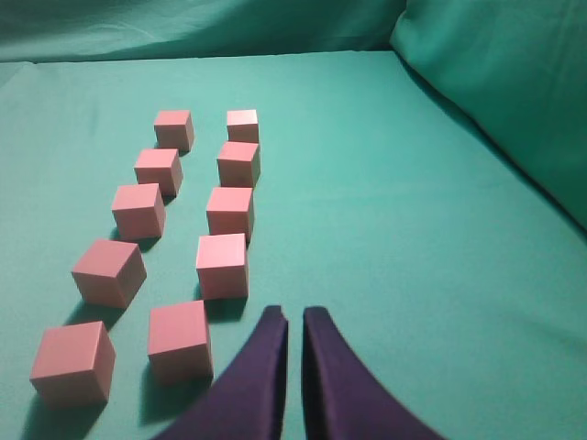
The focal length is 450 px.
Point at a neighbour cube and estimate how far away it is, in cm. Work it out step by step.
Position in the image: (180, 357)
Edge pixels: (172, 305), (184, 379)
Size in the image = sqrt((184 - 172)**2 + (379 - 305)**2) = 75 px
True size ~ 3.8 cm
Distance from the camera = focal length * true size / size in the image = 450 * 3.8 / 75 = 22.8 cm
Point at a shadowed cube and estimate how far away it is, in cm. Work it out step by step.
Position in the image: (138, 206)
Edge pixels: (135, 185), (142, 237)
Size in the image = sqrt((142 - 135)**2 + (237 - 185)**2) = 52 px
True size ~ 4.0 cm
Distance from the camera = focal length * true size / size in the image = 450 * 4.0 / 52 = 34.6 cm
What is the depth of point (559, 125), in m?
0.37
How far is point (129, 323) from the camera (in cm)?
27.1
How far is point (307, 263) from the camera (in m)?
0.31
